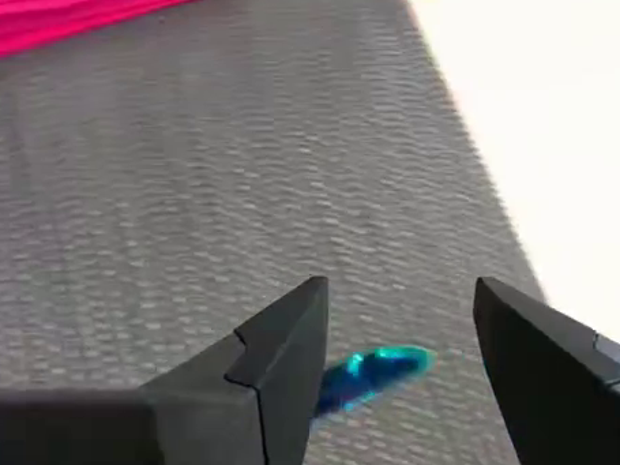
distance from fingertips to the blue handle (inches): 5
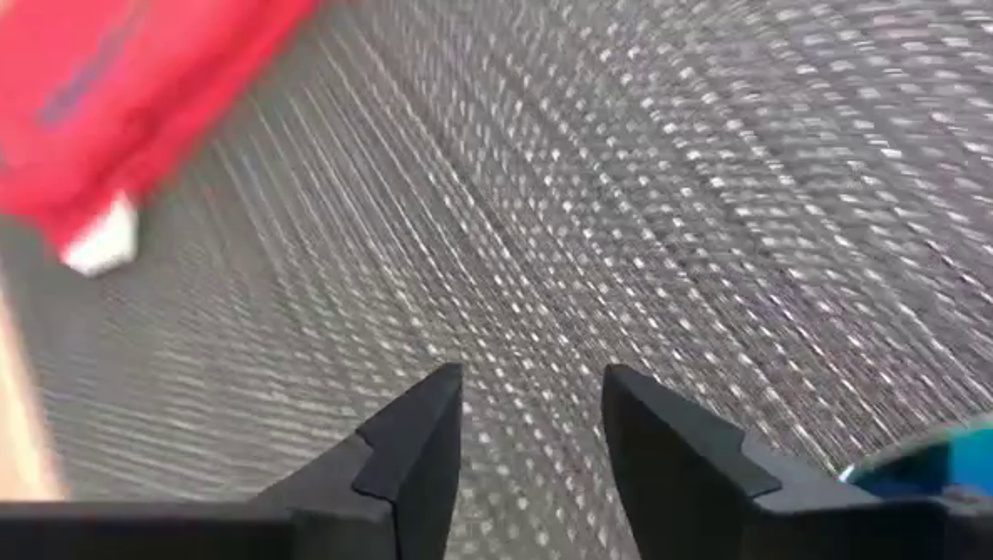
distance from fingertips to the teal utensil near column 951, row 478 (inches): 4
